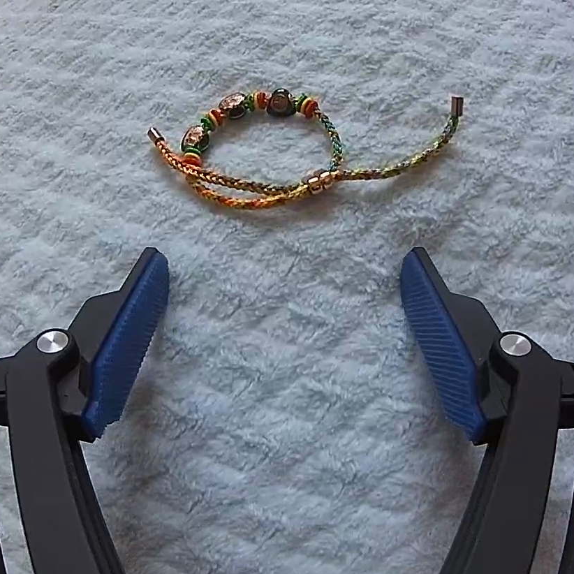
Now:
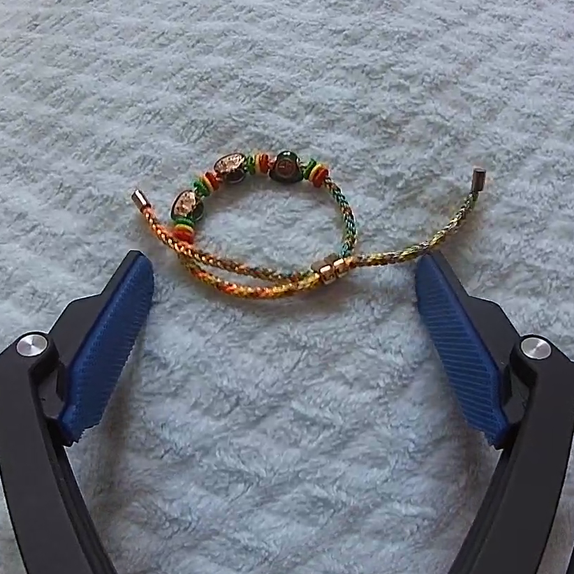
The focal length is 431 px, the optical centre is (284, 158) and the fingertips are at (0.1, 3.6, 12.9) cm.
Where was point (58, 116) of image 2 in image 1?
[80, 79]
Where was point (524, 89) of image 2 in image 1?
[496, 32]
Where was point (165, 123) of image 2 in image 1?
[176, 76]
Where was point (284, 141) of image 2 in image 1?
[279, 82]
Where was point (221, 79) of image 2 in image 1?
[224, 37]
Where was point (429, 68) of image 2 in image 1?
[407, 15]
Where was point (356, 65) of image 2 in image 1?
[342, 18]
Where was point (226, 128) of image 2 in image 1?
[229, 75]
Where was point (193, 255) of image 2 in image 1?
[199, 175]
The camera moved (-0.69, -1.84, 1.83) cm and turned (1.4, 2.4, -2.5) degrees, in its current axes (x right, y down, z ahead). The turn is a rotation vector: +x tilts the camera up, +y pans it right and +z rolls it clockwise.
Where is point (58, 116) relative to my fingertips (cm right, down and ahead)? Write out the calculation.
Same point in image 1: (80, 79)
Lens distortion: too large to triangulate
Estimated depth ≈ 15.1 cm
Right of the camera ≈ -8.9 cm
Down from the camera ≈ -1.7 cm
From the fingertips = (right, down, depth) - fingertips = (-8.9, -1.7, 15.1) - (0.1, 3.6, 12.9) = (-9.0, -5.3, 2.2) cm
Between the fingers? no
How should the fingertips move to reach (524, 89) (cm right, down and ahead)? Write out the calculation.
Same point in image 1: (496, 32)
Lens distortion: significant, but it mostly cancels in the depth
Without the rotation = (496, 32) rotated by (-1.4, -2.4, 2.5) degrees = (478, 54)
Parallax in x = 478 - 524 = -46 px
Pixels from centre = 478 - 284 = 194 px
Depth = (focal length · move right - pixels from centre · move ahead) / parallax = (431 · (-0.69) - 194 · 1.83) / (-46) = (-297.39 - 355.02) / (-46) = -652.41 / (-46) = 14.2 cm
Right of the camera ≈ 9.0 cm
Down from the camera ≈ -2.6 cm
From the fingertips = (right, down, depth) - fingertips = (9.0, -2.6, 14.2) - (0.1, 3.6, 12.9) = (8.9, -6.2, 1.3) cm
Between the fingers? no
